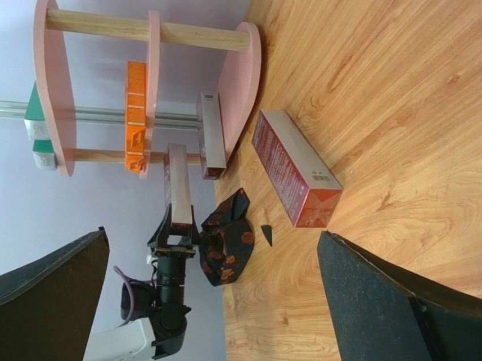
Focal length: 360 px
The forward offset of the long dark red toothpaste carton at (308,187) from the gripper's fingertips along the approach axis is 0.17 m.
Lining my fingers up with the long dark red toothpaste carton at (308,187) takes a sideways move of 0.10 m right.
